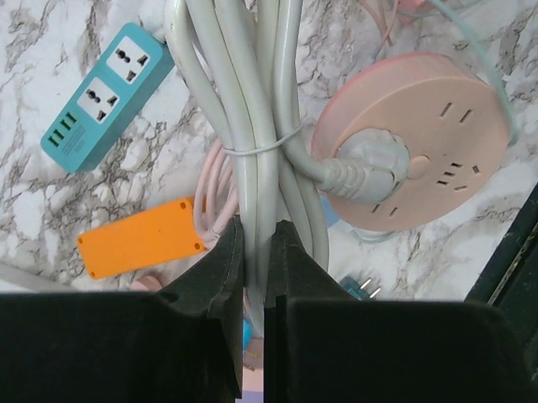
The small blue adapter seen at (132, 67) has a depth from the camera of 34.8 centimetres.
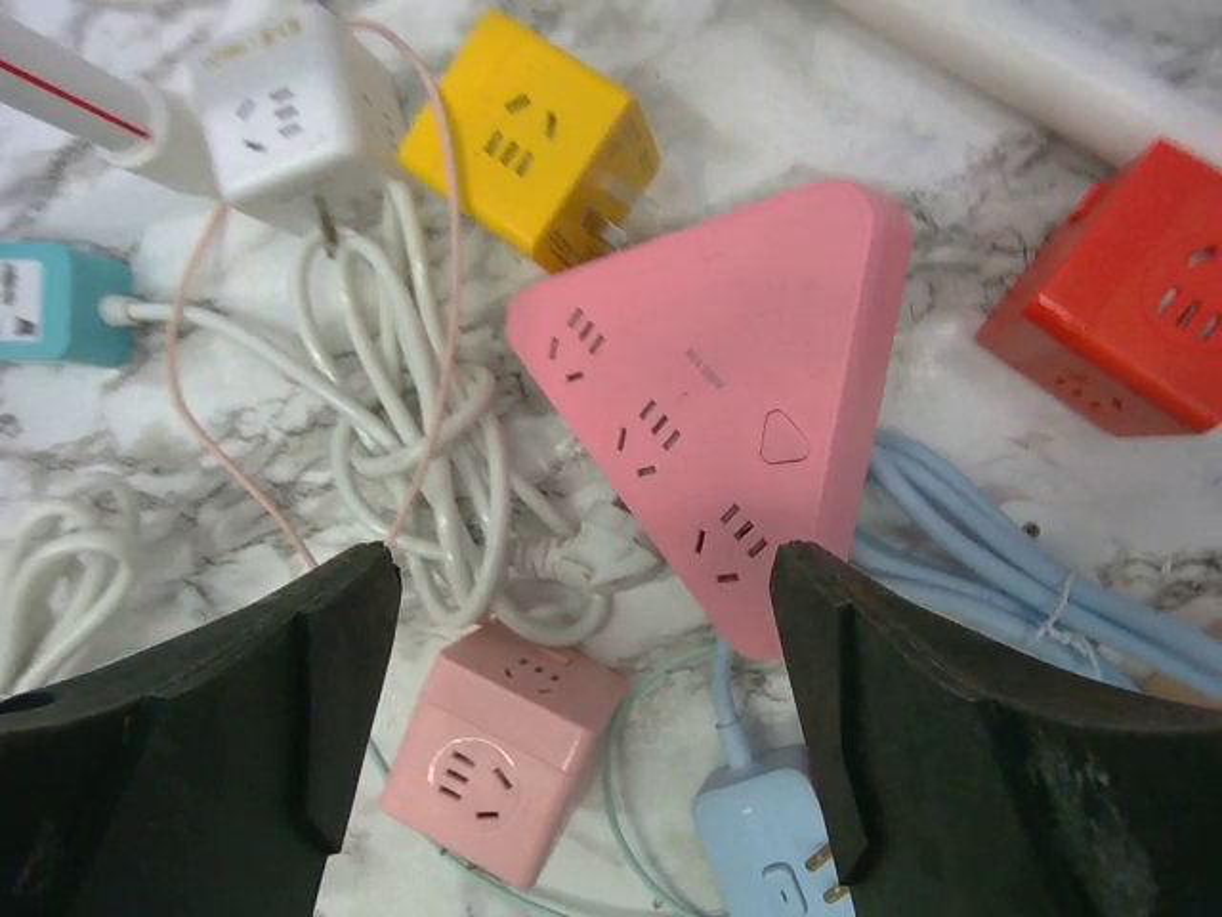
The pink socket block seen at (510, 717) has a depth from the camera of 23.8 centimetres.
